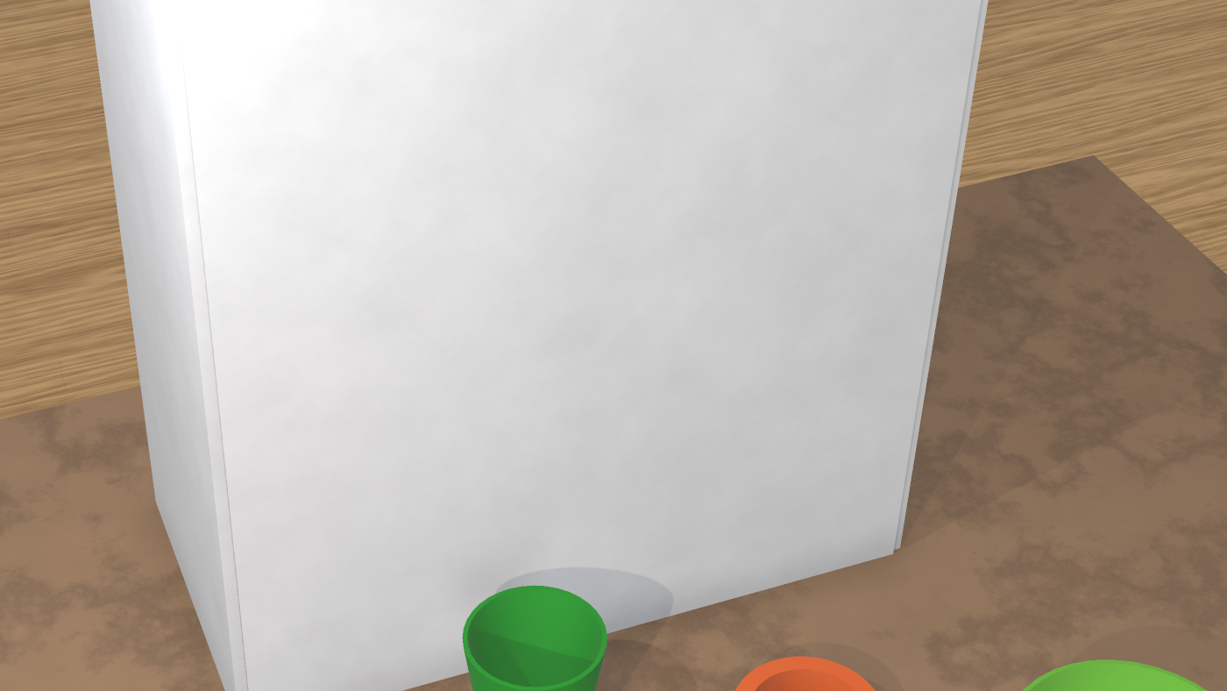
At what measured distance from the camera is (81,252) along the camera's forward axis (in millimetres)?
3122

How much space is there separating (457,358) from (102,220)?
2.054 metres

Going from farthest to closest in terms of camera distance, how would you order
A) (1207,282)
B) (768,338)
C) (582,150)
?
(1207,282) → (768,338) → (582,150)

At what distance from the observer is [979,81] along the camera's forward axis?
11.771 ft

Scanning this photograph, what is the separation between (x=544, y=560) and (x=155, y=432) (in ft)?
0.932

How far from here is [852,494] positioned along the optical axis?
1467 mm

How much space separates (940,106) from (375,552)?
0.438 metres

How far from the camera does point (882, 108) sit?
1269mm

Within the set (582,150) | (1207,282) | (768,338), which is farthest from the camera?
(1207,282)

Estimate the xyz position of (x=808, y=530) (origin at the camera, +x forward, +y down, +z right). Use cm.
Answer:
(147.2, 12.6, 13.4)

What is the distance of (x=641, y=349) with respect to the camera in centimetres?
130.8

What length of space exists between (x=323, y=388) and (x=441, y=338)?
0.073m

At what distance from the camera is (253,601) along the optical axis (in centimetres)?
130.6

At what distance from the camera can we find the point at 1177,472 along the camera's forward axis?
1.604 metres

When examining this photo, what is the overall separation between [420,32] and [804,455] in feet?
1.483

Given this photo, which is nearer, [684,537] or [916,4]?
[916,4]

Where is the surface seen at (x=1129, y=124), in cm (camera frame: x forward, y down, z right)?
(349.8, -36.0, 84.0)

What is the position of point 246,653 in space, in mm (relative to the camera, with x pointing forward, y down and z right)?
(1330, 191, -227)

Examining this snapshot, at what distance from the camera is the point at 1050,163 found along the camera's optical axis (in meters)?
3.397

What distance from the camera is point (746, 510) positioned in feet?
4.706

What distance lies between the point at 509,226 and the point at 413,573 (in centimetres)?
25.8

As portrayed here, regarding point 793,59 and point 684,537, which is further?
point 684,537
